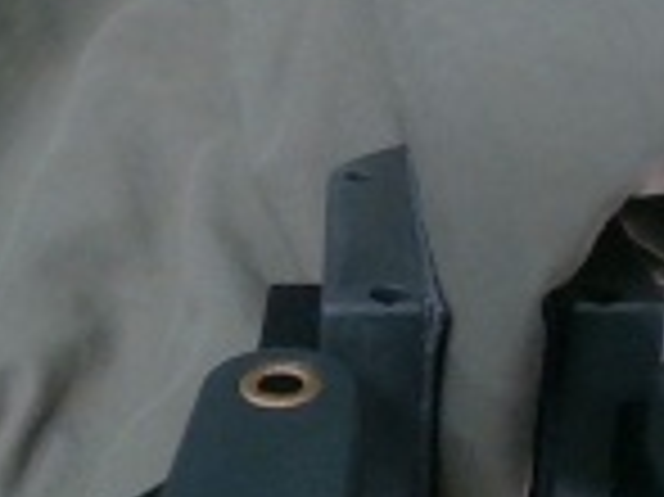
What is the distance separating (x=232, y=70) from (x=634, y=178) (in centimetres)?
8.9

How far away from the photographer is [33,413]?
0.508ft

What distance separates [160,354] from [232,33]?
5.4 centimetres

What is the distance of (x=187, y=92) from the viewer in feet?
0.547

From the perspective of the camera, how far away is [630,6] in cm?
10.0

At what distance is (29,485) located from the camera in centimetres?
15.0

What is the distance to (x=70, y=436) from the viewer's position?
15.5 cm

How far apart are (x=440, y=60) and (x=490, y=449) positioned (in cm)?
4.1

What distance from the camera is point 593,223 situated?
87mm

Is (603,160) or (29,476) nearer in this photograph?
(603,160)

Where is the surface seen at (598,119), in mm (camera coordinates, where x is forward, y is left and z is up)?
(91, -25, 12)

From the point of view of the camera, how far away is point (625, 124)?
0.297 ft

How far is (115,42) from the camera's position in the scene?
0.564 ft

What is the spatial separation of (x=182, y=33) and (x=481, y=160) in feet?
0.296

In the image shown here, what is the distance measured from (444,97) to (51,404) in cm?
9.0

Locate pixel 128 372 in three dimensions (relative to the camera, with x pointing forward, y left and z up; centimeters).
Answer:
(16.0, 3.3, -2.0)

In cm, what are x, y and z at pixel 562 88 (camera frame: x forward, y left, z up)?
(9.4, -2.2, 1.6)

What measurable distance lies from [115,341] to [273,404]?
3.81 inches

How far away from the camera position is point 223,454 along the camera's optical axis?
0.066 metres
